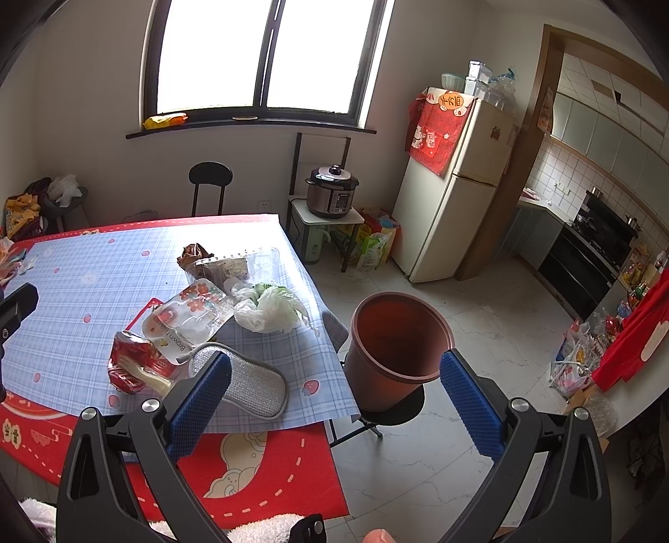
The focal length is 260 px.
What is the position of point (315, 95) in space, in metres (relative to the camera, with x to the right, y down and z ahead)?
(-0.119, -1.226, 1.411)

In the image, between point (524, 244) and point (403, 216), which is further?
point (524, 244)

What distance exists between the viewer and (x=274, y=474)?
284 millimetres

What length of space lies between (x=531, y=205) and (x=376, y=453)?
2.56 m

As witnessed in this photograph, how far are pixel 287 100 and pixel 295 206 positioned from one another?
2.411 feet

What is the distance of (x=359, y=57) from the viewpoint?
1284 mm

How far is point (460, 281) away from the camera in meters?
2.03

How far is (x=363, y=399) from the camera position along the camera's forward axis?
622mm

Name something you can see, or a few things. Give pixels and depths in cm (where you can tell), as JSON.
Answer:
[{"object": "window", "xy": [268, 54]}, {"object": "terracotta-brown bin", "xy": [397, 338], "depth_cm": 73.1}, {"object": "black chair", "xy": [210, 173], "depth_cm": 107.3}, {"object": "pressure cooker", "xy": [333, 191], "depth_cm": 135.7}, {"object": "cream refrigerator", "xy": [450, 196], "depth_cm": 139.4}]

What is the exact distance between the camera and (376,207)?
6.680 ft

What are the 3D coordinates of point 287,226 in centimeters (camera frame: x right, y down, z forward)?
(-33.3, -37.8, 185.2)

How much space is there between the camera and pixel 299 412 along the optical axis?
0.36 metres

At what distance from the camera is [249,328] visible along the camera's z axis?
0.38 metres

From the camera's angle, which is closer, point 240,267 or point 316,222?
point 240,267

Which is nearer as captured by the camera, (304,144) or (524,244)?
(304,144)

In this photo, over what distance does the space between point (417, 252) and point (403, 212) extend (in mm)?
326

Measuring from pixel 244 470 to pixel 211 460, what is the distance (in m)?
0.05

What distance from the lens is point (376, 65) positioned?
1.26m
